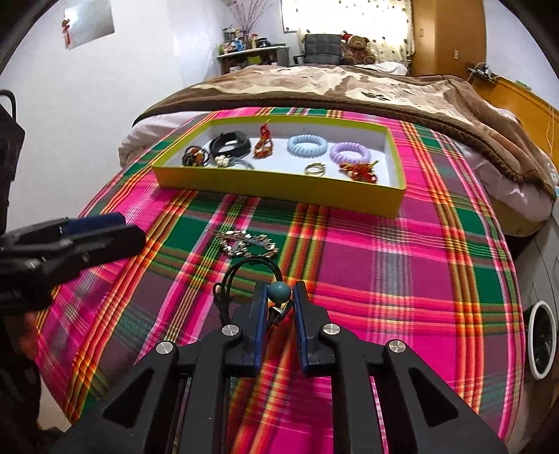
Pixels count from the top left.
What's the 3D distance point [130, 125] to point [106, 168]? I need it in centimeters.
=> 36.0 cm.
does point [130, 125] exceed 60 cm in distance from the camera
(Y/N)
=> Y.
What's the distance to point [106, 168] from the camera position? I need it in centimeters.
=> 105.4 cm.
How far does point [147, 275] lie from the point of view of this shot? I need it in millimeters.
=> 159 mm.
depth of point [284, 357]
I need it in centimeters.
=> 11.2 cm.
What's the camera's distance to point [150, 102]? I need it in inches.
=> 48.3 in.
